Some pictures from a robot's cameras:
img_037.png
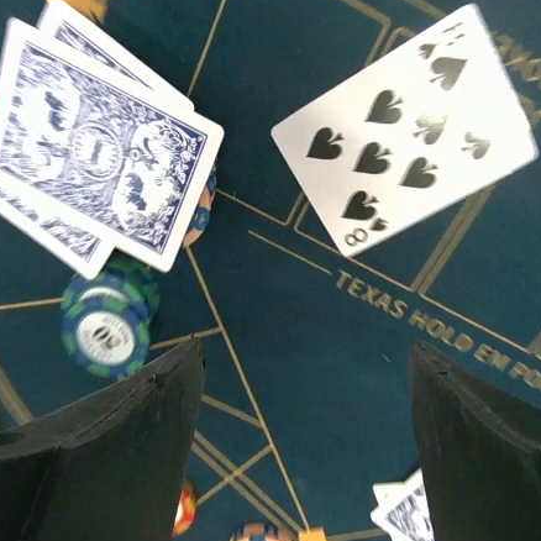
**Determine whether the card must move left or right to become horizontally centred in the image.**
Right

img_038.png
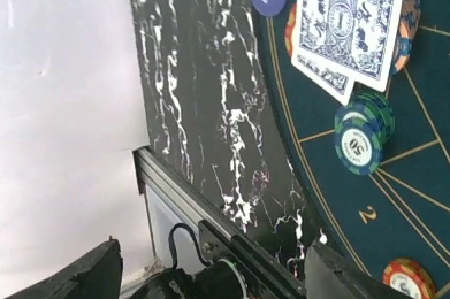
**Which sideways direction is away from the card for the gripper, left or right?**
Left

